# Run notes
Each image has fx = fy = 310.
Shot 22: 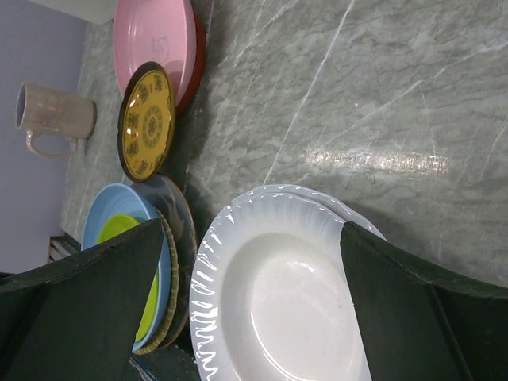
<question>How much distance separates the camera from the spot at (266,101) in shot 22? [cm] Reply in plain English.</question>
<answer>Roughly 30.3 centimeters.</answer>
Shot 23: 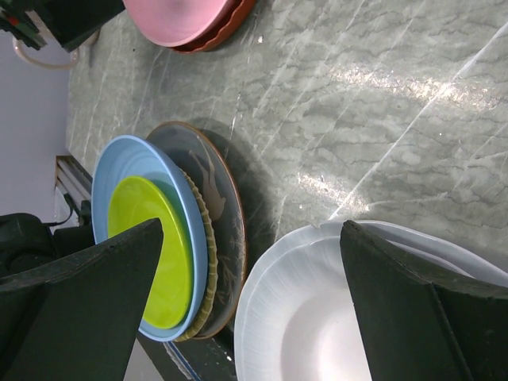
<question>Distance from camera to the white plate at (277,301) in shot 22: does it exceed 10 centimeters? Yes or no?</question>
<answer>Yes.</answer>
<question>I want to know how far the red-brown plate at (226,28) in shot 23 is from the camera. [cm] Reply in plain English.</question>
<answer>Approximately 24.6 centimeters.</answer>
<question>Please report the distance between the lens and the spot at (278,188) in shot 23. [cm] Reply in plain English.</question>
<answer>Maybe 24.4 centimeters.</answer>
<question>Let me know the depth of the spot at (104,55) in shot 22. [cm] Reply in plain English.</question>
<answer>Close to 62.5 centimeters.</answer>
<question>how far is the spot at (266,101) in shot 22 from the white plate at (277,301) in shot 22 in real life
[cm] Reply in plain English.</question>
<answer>Approximately 18.4 centimeters.</answer>
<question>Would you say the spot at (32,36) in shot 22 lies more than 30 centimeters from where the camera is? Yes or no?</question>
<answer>Yes.</answer>
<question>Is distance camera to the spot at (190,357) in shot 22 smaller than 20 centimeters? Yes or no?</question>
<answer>No.</answer>
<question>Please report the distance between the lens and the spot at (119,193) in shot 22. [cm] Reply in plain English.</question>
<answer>38.9 centimeters.</answer>
